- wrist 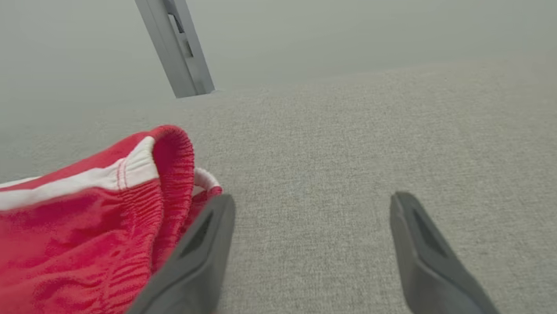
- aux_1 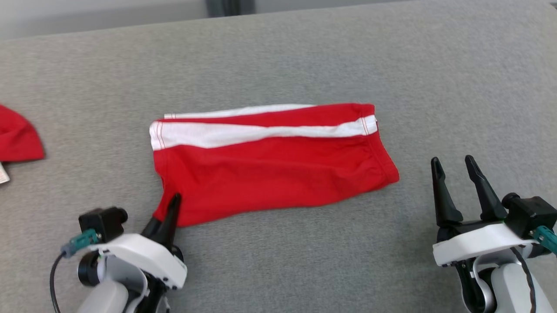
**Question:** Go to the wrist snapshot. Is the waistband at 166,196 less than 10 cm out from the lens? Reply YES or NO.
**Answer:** NO

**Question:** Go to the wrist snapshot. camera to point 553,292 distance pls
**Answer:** 14.3 cm

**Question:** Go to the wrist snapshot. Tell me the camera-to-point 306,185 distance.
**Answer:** 22.2 cm

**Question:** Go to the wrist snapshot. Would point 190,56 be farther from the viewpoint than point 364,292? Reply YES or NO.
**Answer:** YES

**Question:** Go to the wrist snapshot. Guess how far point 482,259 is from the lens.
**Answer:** 16.1 cm

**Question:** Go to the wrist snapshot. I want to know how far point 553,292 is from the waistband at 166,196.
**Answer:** 17.1 cm

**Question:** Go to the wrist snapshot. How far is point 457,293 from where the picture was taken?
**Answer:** 6.9 cm

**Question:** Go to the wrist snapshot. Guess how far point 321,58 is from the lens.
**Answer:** 64.6 cm

